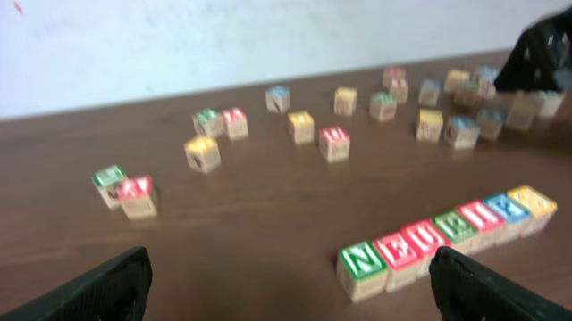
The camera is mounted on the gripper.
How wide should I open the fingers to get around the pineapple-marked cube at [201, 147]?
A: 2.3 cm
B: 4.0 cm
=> B: 4.0 cm
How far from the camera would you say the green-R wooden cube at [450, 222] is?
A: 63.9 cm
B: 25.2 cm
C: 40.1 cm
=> B: 25.2 cm
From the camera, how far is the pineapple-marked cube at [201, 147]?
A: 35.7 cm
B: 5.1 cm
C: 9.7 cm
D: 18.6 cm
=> A: 35.7 cm
